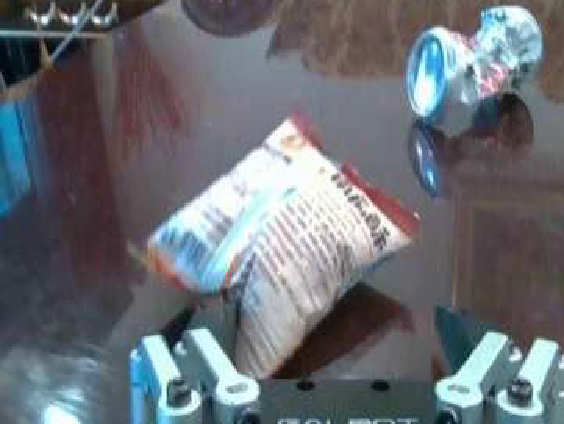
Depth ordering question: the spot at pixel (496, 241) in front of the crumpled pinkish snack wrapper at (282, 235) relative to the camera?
no
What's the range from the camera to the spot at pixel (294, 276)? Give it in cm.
21.0 centimeters
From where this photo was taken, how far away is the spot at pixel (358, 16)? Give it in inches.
25.8 inches
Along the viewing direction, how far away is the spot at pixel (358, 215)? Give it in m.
0.226 meters
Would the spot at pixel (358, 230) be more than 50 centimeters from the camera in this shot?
no
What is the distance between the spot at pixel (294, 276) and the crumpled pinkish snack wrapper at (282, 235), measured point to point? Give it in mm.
14 millimeters
